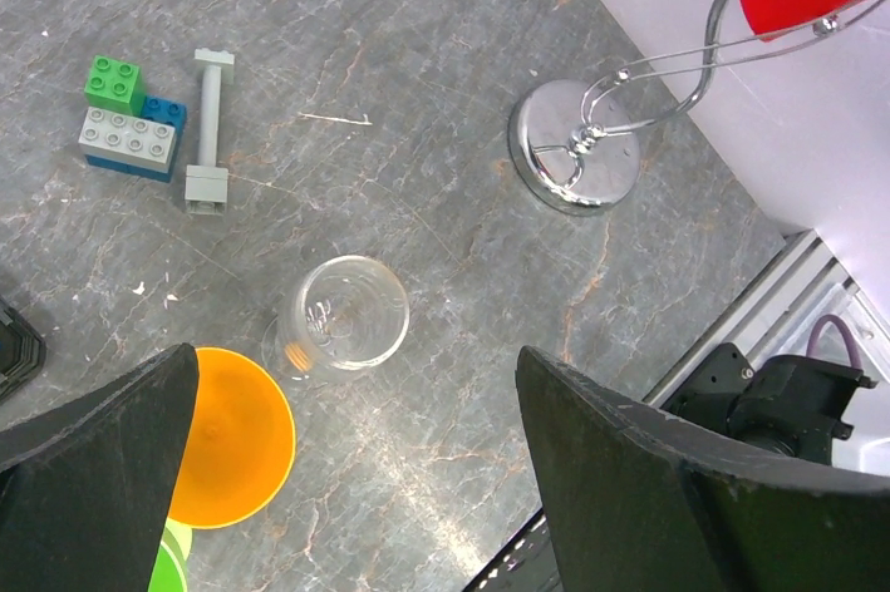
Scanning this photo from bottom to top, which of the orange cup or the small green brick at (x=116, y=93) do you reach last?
The small green brick.

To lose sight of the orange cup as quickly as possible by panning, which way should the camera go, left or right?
Right.

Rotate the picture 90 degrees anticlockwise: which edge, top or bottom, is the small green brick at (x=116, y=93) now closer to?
Bottom.

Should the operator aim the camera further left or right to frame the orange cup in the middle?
Left.

